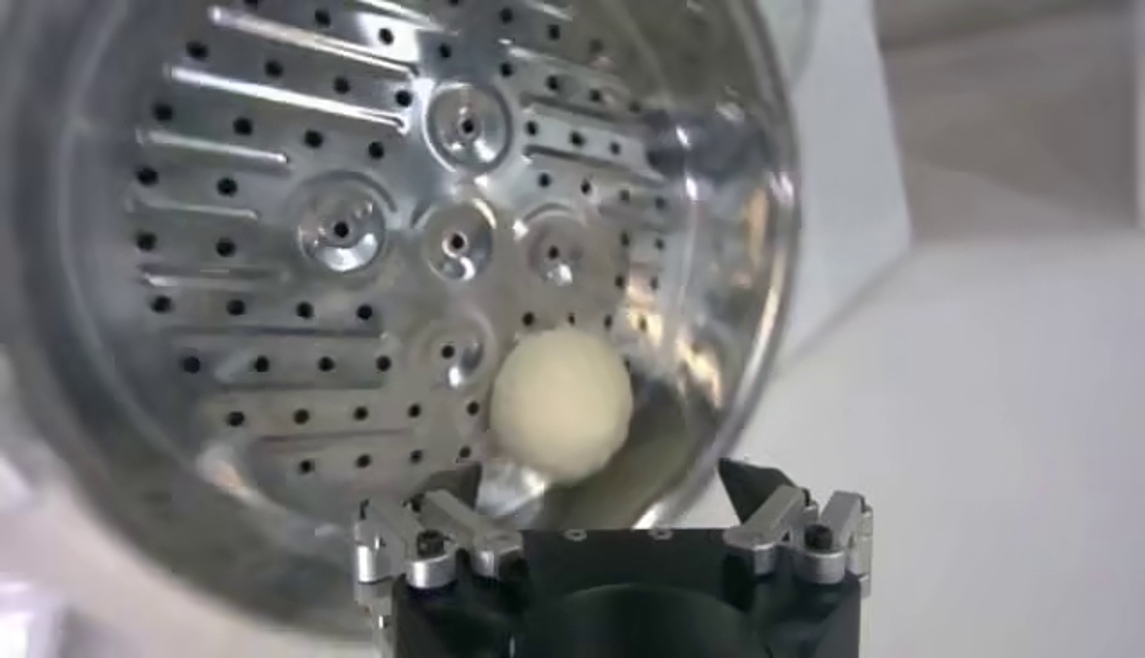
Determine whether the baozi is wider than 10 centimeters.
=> no
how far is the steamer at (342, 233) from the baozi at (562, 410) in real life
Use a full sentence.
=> A straight line from the baozi to the steamer would be 12.6 centimeters long.
